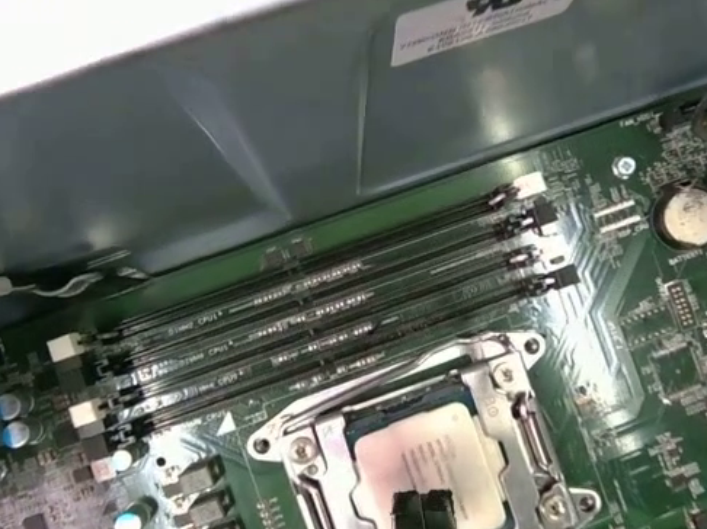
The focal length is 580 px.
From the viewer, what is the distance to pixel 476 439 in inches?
7.10

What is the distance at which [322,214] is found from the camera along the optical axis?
19.1 cm

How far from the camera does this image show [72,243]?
0.137 metres

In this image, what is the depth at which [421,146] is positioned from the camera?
15.1 centimetres

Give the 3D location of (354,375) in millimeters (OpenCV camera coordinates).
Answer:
(0, 37, 188)

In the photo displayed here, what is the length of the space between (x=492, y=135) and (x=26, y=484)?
0.598 ft

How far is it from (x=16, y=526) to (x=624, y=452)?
0.201 metres

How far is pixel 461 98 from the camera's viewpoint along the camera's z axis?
4.75 inches

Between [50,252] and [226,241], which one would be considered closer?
[50,252]

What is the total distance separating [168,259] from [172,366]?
0.114 feet

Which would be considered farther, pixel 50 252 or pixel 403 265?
pixel 403 265

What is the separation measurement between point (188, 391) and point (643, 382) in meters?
0.153

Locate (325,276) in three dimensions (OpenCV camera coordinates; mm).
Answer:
(-9, 4, 190)

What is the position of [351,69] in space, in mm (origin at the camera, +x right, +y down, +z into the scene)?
(0, -30, 89)

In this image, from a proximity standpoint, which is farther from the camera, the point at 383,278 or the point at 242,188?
the point at 383,278

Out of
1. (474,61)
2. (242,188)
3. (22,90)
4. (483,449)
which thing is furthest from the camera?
(483,449)

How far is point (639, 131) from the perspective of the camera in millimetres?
197

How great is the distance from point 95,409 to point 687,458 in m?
0.193

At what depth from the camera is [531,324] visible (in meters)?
0.191

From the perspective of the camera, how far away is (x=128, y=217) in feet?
0.426

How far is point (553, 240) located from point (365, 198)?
61mm

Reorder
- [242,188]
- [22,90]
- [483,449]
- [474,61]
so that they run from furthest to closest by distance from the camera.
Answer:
[483,449] → [242,188] → [474,61] → [22,90]

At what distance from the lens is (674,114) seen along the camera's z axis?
0.636ft
